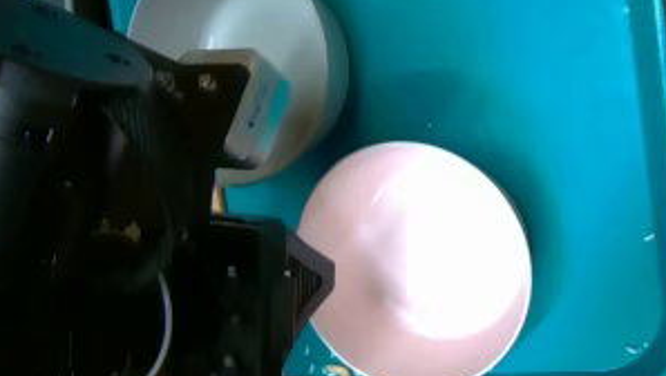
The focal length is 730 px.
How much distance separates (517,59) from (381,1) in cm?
7.9

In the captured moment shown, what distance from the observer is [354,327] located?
0.376m

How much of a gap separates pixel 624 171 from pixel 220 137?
7.29 inches

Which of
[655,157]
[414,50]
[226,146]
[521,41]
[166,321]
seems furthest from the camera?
[414,50]

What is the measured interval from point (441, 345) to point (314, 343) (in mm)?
84

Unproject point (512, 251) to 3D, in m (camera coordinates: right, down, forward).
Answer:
(0.091, 0.032, 0.355)

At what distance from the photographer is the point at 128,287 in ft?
0.776

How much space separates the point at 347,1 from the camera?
0.387 metres

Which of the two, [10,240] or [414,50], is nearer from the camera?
[10,240]

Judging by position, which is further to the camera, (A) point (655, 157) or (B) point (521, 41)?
(B) point (521, 41)

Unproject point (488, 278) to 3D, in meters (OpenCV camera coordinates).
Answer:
(0.080, 0.046, 0.365)

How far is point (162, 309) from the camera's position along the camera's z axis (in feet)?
0.823

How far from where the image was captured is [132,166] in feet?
0.664

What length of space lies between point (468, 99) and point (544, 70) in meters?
0.041

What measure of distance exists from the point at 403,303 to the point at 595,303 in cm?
10.3

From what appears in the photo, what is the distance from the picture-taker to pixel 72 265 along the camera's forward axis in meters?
0.205

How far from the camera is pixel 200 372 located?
10.82 inches

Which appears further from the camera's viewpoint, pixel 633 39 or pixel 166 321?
pixel 633 39

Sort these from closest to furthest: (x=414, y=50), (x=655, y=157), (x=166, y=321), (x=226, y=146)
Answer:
(x=166, y=321), (x=226, y=146), (x=655, y=157), (x=414, y=50)

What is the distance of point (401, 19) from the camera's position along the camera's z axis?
0.373 metres

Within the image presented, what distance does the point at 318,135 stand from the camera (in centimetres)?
37.0

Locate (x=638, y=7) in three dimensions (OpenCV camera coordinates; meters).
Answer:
(0.139, -0.083, 0.313)
